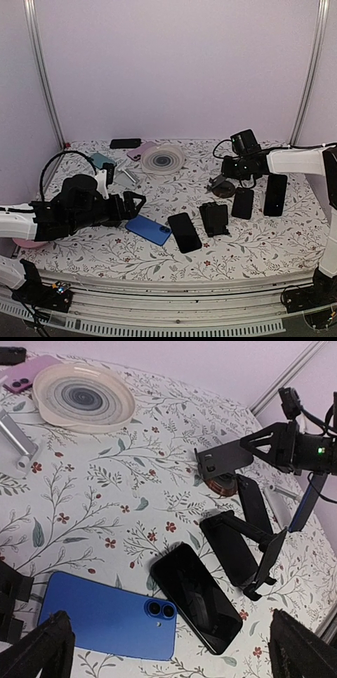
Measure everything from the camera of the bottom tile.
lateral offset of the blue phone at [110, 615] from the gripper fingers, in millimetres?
Left: 62 mm
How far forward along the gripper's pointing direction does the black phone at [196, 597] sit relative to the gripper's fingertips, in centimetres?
About 14.4 cm
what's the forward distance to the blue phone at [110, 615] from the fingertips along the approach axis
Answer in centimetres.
About 9.0 cm
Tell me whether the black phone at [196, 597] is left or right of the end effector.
Right
